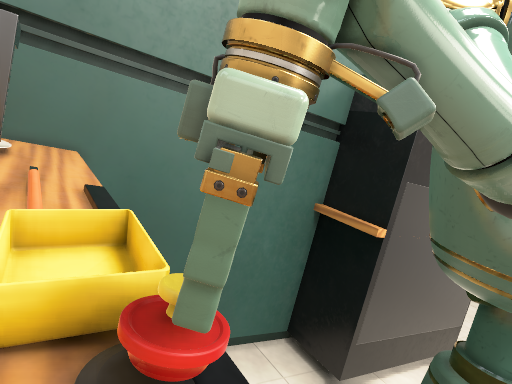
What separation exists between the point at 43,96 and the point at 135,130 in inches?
12.47

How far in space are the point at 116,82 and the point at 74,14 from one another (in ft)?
0.791

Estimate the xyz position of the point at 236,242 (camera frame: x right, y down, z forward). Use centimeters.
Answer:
(-0.9, 2.4, 16.7)

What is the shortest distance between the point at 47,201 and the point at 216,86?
558 millimetres

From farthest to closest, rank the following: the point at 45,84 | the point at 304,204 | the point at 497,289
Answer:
the point at 304,204 → the point at 45,84 → the point at 497,289

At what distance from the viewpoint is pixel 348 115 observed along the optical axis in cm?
192.4

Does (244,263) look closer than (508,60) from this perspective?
No

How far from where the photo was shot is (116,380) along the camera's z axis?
0.743ft

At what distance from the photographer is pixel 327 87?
1.802 m

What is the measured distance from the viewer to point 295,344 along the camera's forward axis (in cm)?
212.9

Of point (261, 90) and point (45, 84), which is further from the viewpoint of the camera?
point (45, 84)

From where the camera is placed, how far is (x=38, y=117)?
3.856 feet

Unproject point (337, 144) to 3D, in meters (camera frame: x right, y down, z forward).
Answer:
(0.454, -0.265, 1.940)

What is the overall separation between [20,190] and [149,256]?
1.417 feet

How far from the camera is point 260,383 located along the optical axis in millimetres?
1700

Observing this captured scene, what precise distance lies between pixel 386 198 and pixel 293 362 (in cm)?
104.5

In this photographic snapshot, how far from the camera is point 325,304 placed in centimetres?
188.0

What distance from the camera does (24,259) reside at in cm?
37.0

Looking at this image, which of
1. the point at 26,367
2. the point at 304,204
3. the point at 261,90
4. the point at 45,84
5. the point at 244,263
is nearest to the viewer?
the point at 261,90

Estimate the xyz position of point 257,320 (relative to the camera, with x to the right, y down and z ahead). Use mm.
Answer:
(8, 719, 1948)

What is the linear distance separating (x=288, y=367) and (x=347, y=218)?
87.3 cm

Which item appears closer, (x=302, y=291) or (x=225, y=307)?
(x=225, y=307)

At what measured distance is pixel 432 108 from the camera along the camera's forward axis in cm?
18.6
